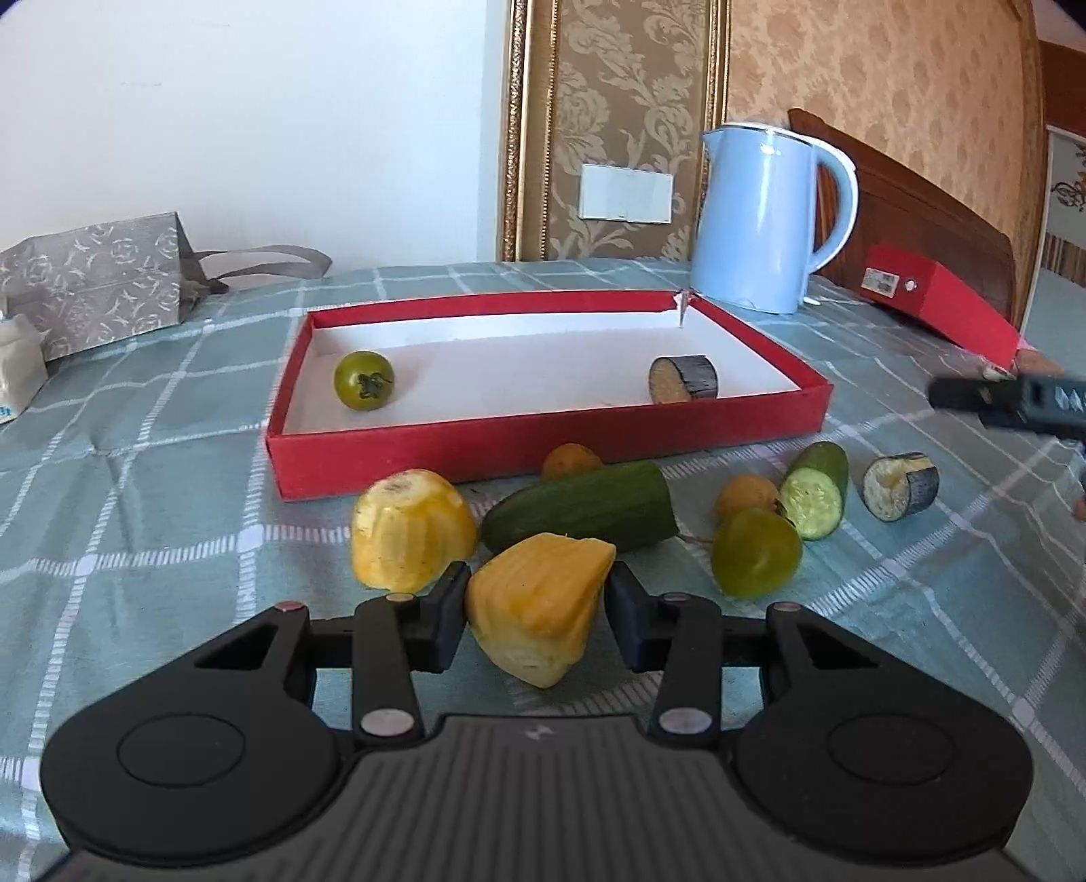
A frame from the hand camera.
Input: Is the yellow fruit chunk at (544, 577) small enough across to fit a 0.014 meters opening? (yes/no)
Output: No
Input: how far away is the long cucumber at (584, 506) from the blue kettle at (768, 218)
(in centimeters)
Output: 51.0
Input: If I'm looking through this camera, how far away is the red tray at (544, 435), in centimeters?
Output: 22.3
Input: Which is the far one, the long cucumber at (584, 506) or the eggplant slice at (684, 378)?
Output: eggplant slice
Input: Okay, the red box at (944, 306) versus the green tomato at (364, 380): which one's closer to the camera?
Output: green tomato
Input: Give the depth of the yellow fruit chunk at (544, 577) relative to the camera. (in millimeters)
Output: 128
